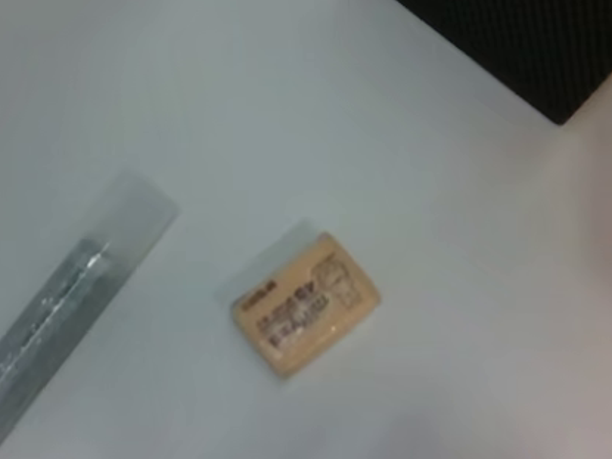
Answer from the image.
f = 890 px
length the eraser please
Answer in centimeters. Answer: Lengthwise, the eraser comes in at around 3.2 centimeters.
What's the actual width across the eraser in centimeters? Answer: The real-world width of the eraser is close to 2.3 centimeters.
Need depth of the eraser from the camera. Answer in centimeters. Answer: The eraser appears at a camera distance of 21.8 centimeters.
